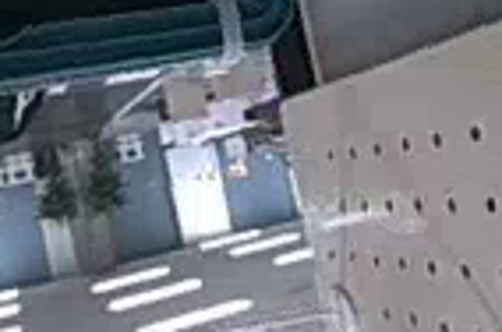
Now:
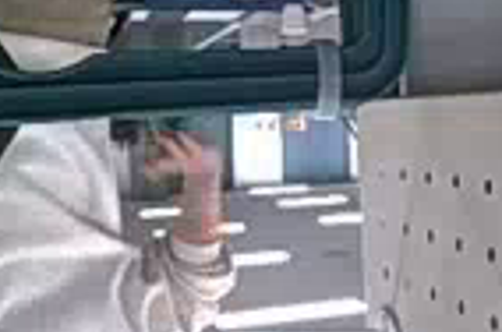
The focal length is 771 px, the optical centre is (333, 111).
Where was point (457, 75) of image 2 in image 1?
[364, 58]
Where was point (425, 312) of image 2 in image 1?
[372, 279]
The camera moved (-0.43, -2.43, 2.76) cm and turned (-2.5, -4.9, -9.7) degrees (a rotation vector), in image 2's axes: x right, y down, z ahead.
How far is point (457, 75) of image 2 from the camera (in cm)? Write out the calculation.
Match in image 1: (364, 58)
Lens distortion: small
With the camera's turn undone = (364, 58) rotated by (2.5, 4.9, 9.7) degrees = (442, 35)
Parallax in y = 35 - 75 = -40 px
Pixels from centre = 35 - 111 = -76 px
Depth = (focal length * move down - pixels from centre * move ahead) / parallax = (771 * (-2.43) - (-76) * 2.76) / (-40) = (-1873.53 - (-209.76)) / (-40) = -1663.77 / (-40) = 41.6 cm
